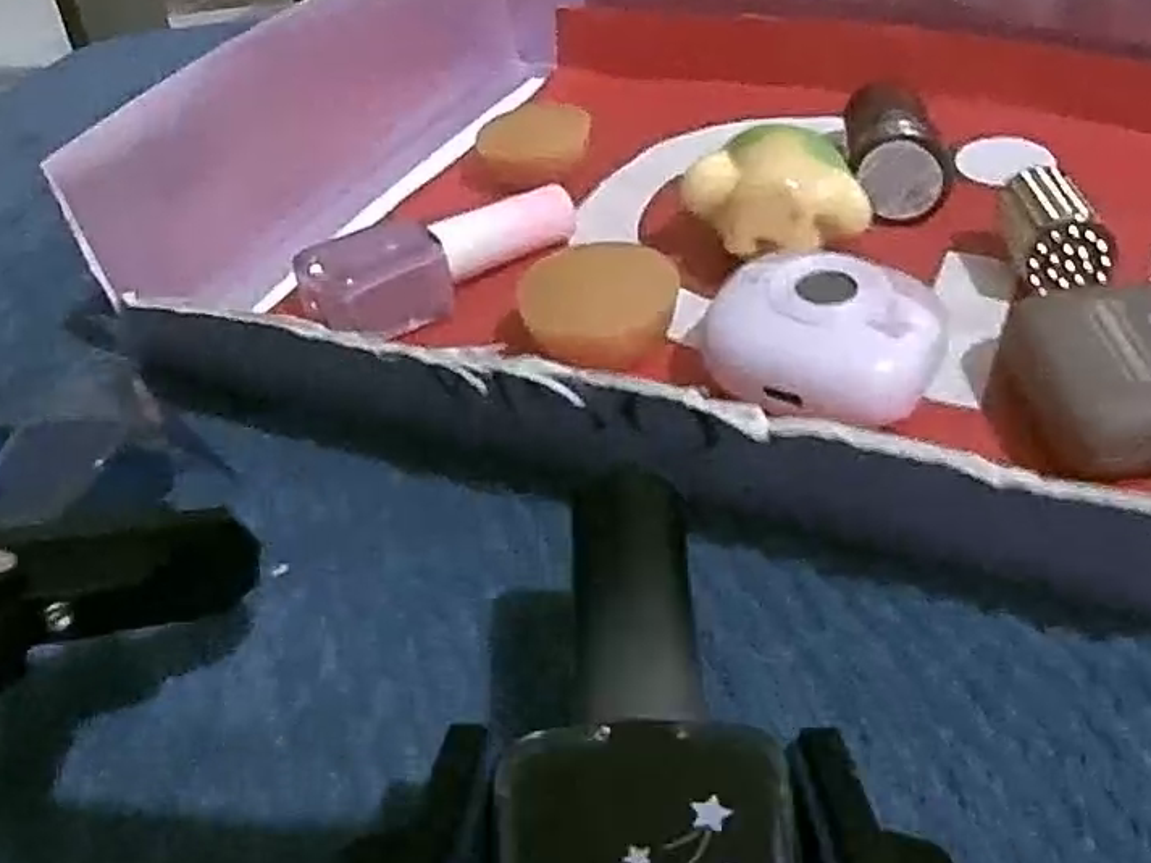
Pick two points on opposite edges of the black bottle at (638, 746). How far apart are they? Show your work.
Physical size ≈ 3.1 cm
Edges: (505, 754), (773, 738)
Size in pixels = √((773 − 505)² + (754 − 738)²) = 268 px
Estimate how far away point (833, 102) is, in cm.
32.2
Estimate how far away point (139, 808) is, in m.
0.16
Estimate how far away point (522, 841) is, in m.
0.10
